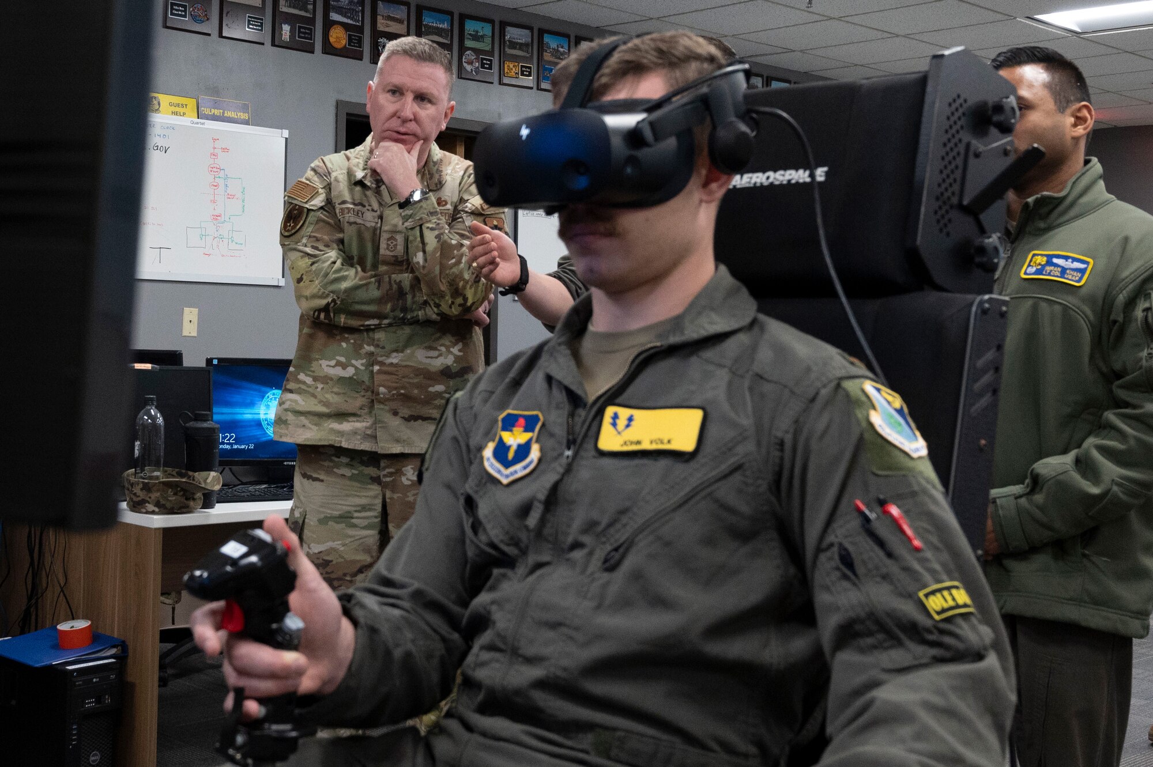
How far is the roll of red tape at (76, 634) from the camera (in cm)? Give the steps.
Opposite edges: (57, 634), (92, 634)
Actual size ≈ 8.1 cm
Apparent size = 92 − 57 = 35 px
Focal length ≈ 1090 px
Distance = focal length × actual size ÷ apparent size = 1090 × 8.1 ÷ 35 = 252.3 cm
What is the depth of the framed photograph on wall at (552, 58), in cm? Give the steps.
Opposite edges: (549, 30), (548, 90)
Actual size ≈ 31.4 cm
Apparent size = √((549 − 548)² + (90 − 30)²) = 60 px
Distance = focal length × actual size ÷ apparent size = 1090 × 31.4 ÷ 60 = 570.4 cm
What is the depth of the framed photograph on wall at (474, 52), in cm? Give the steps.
Opposite edges: (477, 16), (476, 80)
Actual size ≈ 31.6 cm
Apparent size = √((477 − 476)² + (80 − 16)²) = 64 px
Distance = focal length × actual size ÷ apparent size = 1090 × 31.6 ÷ 64 = 538.2 cm
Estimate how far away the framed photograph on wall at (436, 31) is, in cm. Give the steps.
Opposite edges: (448, 10), (448, 52)
Actual size ≈ 19.9 cm
Apparent size = 52 − 10 = 42 px
Distance = focal length × actual size ÷ apparent size = 1090 × 19.9 ÷ 42 = 516.5 cm
